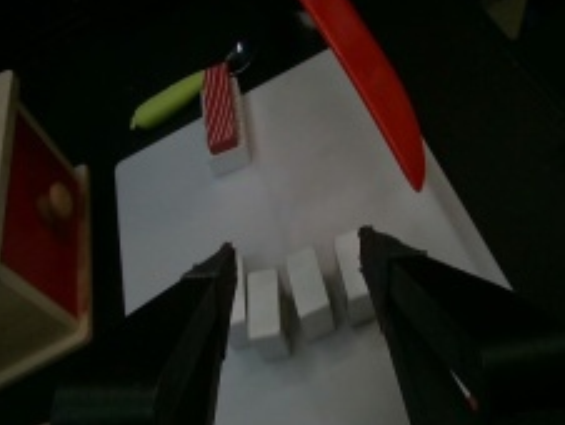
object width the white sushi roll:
22 millimetres.
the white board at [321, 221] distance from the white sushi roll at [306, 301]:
78 millimetres.
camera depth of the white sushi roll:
254 millimetres.
